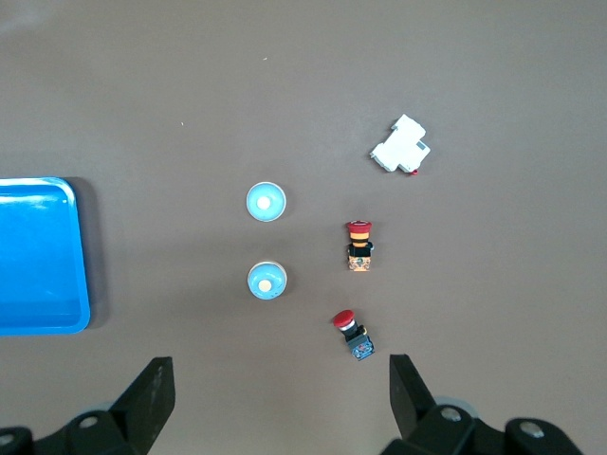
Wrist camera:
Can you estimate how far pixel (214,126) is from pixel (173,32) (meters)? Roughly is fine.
~0.16 m.
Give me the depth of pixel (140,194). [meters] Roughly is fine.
~0.61 m.
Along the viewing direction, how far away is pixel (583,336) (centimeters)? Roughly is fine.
~60 cm.
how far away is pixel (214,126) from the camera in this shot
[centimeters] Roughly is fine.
~59 cm.
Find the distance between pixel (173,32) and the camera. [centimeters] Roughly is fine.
~57 cm.
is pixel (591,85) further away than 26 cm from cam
Yes.
